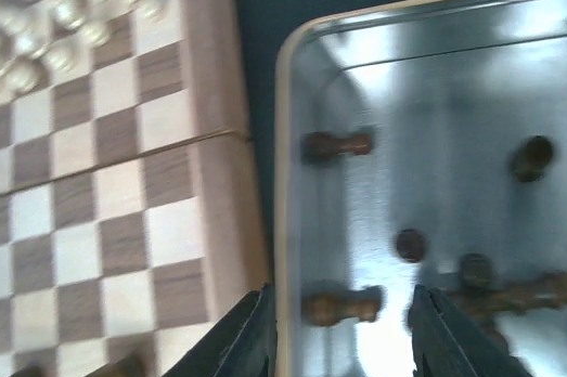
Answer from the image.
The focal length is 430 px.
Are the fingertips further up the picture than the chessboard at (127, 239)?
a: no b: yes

a

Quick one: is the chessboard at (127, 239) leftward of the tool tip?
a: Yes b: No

a

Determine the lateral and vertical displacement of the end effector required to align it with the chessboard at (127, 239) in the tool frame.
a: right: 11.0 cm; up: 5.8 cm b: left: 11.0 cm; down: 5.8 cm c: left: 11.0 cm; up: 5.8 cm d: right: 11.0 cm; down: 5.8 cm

b

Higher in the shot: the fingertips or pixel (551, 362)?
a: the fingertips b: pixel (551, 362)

a

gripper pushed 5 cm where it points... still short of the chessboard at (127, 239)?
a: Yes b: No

a

